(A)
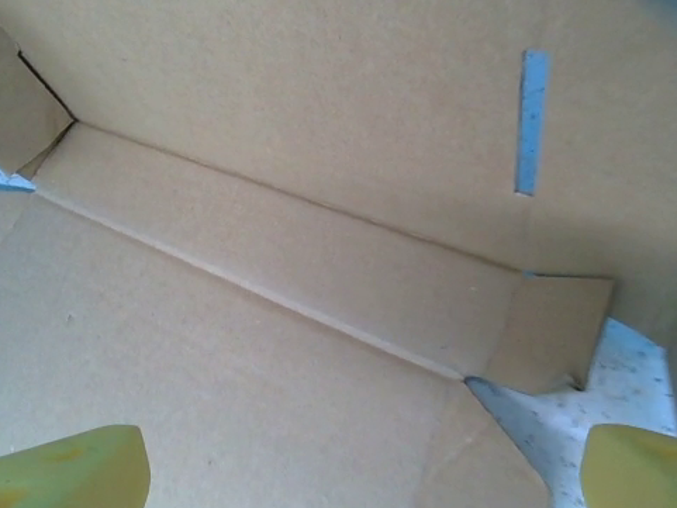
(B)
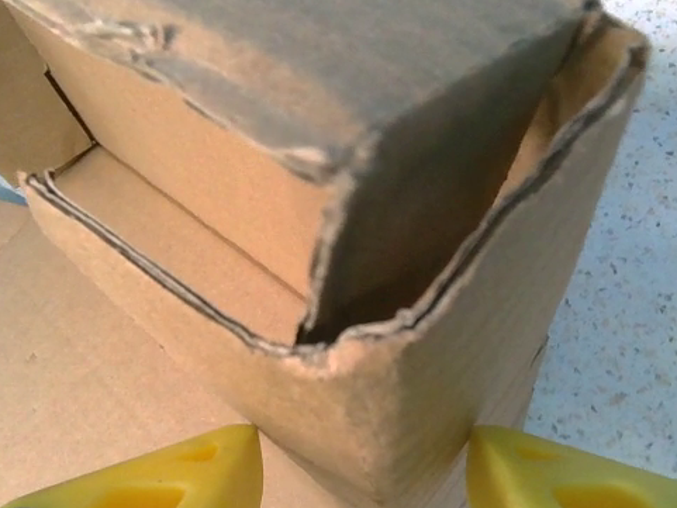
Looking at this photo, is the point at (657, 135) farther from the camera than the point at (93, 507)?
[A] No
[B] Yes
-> B
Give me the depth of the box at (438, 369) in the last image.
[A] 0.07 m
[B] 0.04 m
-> A
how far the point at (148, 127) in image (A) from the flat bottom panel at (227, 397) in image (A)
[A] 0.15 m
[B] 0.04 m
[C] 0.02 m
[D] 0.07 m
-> A
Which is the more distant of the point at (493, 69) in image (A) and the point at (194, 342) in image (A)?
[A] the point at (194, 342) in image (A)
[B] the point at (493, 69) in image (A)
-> A
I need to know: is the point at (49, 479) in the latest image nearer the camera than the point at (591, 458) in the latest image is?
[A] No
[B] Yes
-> A
